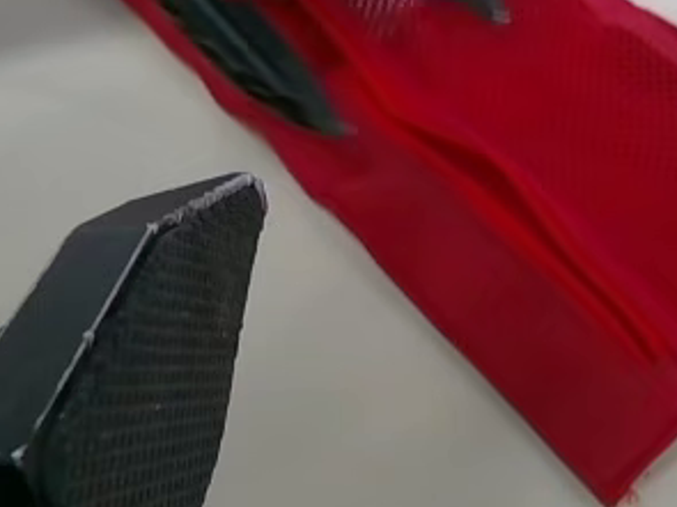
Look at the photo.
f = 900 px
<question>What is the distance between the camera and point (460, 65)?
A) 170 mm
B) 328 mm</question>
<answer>B</answer>
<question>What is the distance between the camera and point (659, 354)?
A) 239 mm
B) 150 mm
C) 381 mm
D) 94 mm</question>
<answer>A</answer>
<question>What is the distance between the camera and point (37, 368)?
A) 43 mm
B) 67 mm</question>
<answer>B</answer>
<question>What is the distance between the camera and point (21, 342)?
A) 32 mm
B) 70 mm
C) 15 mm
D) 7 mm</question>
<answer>B</answer>
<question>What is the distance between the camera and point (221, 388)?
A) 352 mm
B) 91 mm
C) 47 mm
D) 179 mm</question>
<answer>B</answer>
